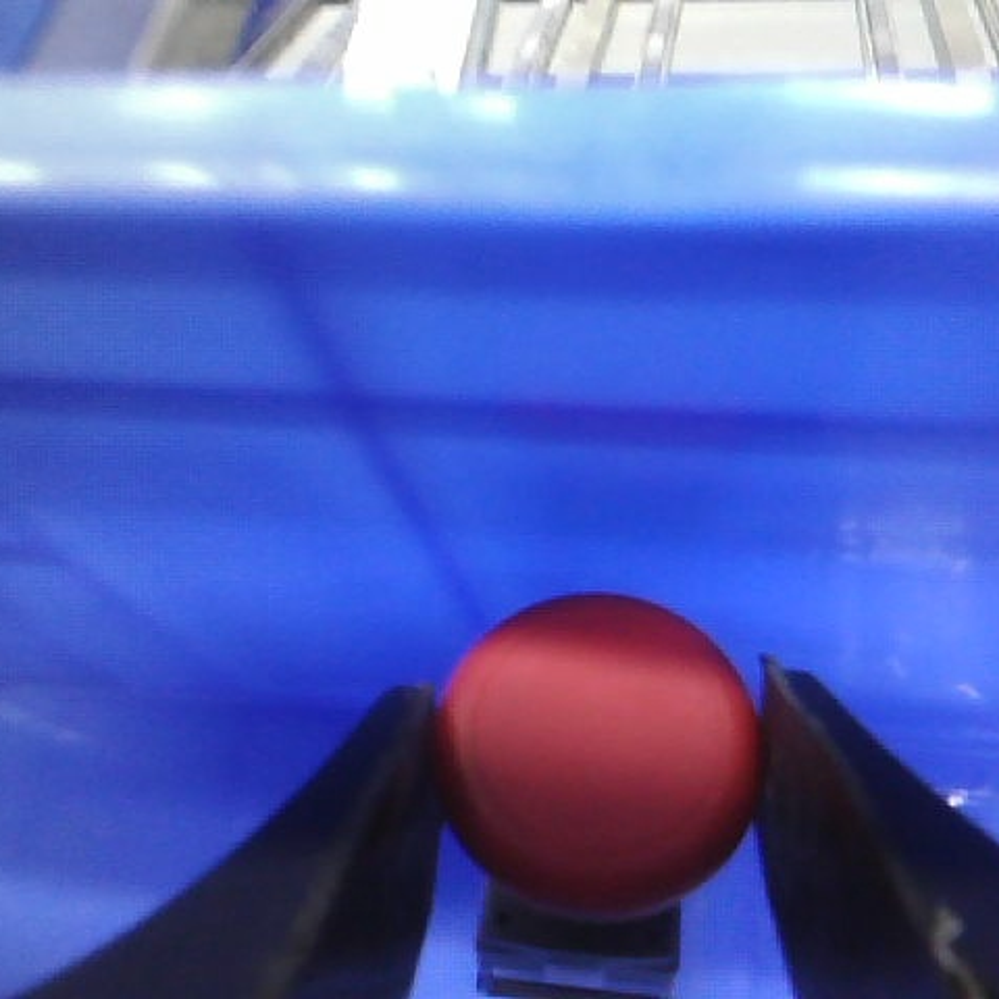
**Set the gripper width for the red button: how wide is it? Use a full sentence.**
The real-world width of the red button is close to 3.2 cm.

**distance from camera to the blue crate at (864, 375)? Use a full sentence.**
The distance from the camera to the blue crate at (864, 375) is 9.2 cm.

